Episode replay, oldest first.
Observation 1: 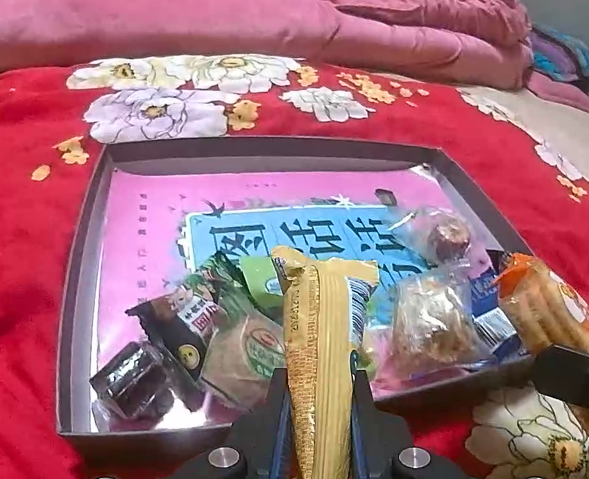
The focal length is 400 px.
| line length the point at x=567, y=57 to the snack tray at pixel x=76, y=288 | 66.3 in |
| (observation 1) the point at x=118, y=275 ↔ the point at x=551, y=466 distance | 10.8 in |
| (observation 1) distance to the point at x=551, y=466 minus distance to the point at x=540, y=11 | -49.4 in |
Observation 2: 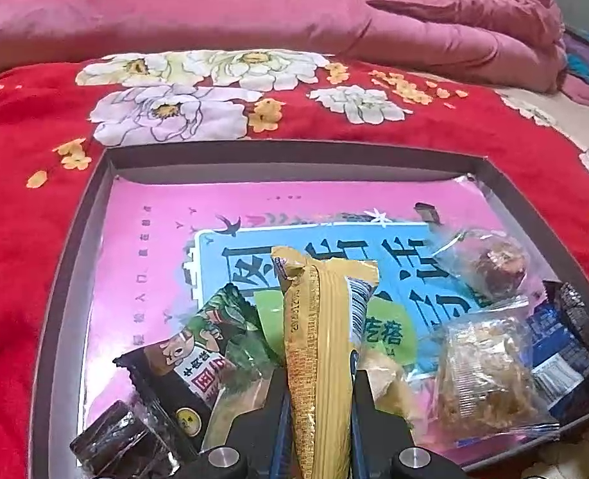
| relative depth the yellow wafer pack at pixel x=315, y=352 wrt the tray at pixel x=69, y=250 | -3.1 in |
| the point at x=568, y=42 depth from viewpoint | 43.3 in |
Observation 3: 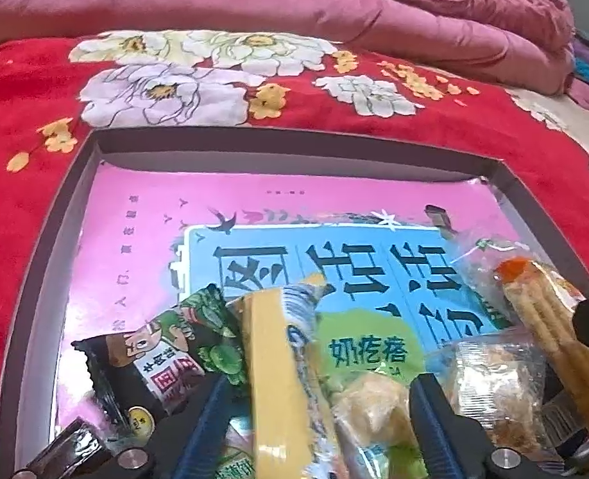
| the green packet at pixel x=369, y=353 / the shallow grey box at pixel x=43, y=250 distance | 5.8 in |
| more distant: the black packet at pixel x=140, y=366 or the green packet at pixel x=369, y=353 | The green packet |
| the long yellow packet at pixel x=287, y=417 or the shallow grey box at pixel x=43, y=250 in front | The long yellow packet |
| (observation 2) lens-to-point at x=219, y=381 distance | 5.4 in |
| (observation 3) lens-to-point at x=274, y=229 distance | 8.6 in |
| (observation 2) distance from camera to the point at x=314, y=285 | 4.6 in |
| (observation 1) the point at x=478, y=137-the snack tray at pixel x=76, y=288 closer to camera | The snack tray at pixel x=76, y=288 |
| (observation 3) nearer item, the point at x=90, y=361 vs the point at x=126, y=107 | The point at x=90, y=361 |
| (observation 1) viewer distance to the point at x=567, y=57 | 45.4 in |
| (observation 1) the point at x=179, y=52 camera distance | 20.7 in |
